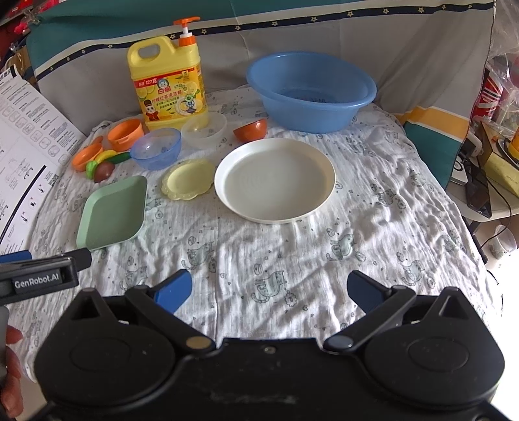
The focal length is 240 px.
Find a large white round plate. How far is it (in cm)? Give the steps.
Location: (269, 180)
Endpoints: (214, 181), (335, 181)
Span in pixels = 335 - 214 = 121 px
Physical span: about 18.9 cm
Distance from the camera = focal length * physical span / span in pixels = 240 * 18.9 / 121 = 37.5 cm
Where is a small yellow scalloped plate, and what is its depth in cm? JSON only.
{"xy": [191, 177], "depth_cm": 39.8}
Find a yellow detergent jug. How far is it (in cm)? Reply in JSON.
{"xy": [168, 82], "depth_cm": 40.0}
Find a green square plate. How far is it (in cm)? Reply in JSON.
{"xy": [112, 218], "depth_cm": 34.5}
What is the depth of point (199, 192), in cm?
36.9
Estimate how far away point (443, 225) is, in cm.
31.2
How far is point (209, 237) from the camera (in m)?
0.324
